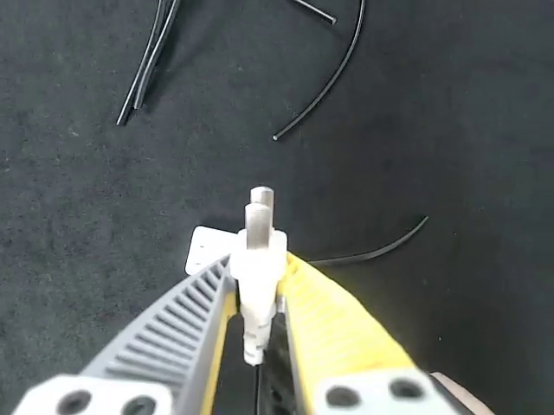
Prompt: What distance separates the surface at column 48, row 130 from the camera? Reply in plain English.
Response: Depth: 25.8 cm.

Prompt: What distance separates the white two-prong plug at pixel column 258, row 272 from the camera? Reply in plain English.
Response: Depth: 11.7 cm.

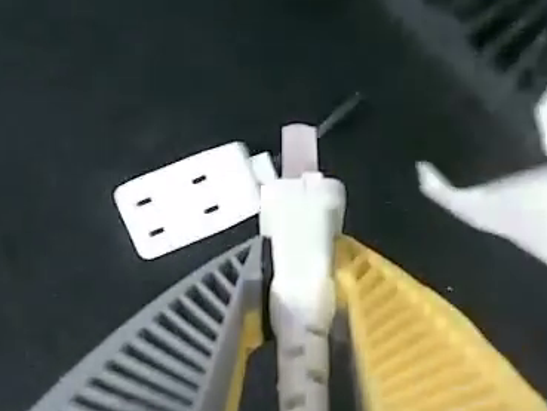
Prompt: What distance separates the white socket block at pixel column 184, row 199 from the camera? Reply in plain English.
Response: Depth: 25.8 cm.

Prompt: What distance separates the white plug at pixel column 303, row 227 from the camera? Reply in plain English.
Response: Depth: 12.6 cm.

